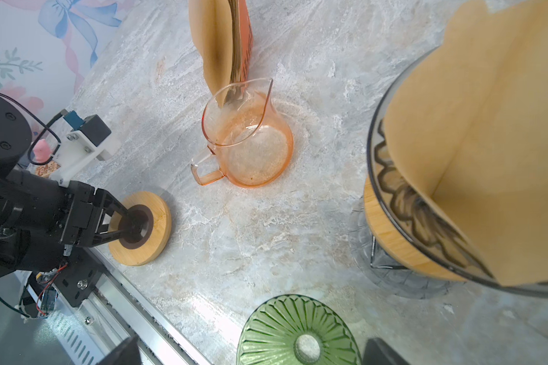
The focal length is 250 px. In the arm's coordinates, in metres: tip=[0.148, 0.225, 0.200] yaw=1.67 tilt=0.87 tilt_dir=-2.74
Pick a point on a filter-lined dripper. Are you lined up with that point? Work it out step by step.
Filter-lined dripper: at (399, 196)
Where the gripper would land if lowered straight down: (305, 324)
Gap right in the picture ≈ 0.065 m
Gap up in the picture ≈ 0.059 m
Picture right, in the arm's axes = (cos(yaw), sin(yaw)) = (cos(1.67), sin(1.67)) = (-0.099, 0.995)
Picture up, in the arm's axes = (-sin(yaw), cos(yaw)) = (-0.995, -0.099)
Move = gap right × picture right + gap up × picture up = 0.065 × (-0.099, 0.995) + 0.059 × (-0.995, -0.099) = (-0.065, 0.059) m
New position = tip + move = (0.148, 0.225) + (-0.065, 0.059) = (0.083, 0.284) m
Distance to move = √((-0.065)² + 0.059²) = 0.088 m
Lined up (within 0.02 m)? 0.088 ≥ 0.02, so no
